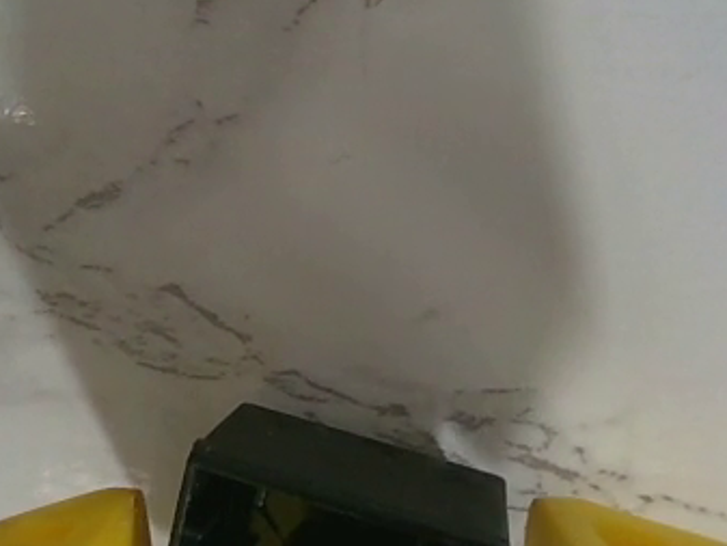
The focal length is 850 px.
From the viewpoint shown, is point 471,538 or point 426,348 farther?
point 426,348

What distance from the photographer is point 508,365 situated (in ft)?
0.33

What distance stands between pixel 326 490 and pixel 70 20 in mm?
66

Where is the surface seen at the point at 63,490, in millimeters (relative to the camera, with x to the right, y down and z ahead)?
(-39, 28, 111)

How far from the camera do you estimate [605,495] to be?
3.96 inches

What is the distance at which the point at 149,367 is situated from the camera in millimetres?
107

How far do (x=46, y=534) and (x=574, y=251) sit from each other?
0.206 ft

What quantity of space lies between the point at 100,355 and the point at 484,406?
0.159 ft

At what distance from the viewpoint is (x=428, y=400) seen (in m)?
0.10

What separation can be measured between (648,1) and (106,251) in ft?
0.23

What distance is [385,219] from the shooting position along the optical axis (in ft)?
0.33

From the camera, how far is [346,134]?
10.0 centimetres

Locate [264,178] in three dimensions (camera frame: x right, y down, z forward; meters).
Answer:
(-0.012, -0.012, 0.102)

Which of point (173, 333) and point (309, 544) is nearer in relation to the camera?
point (309, 544)

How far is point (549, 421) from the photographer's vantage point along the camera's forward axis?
0.330 feet

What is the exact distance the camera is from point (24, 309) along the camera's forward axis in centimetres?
10.9

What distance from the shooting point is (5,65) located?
10.6cm

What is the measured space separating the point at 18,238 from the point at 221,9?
39mm

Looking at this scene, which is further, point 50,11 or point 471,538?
point 50,11

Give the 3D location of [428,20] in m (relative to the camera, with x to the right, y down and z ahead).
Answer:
(0.007, -0.029, 0.097)

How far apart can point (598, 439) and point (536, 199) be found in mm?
28
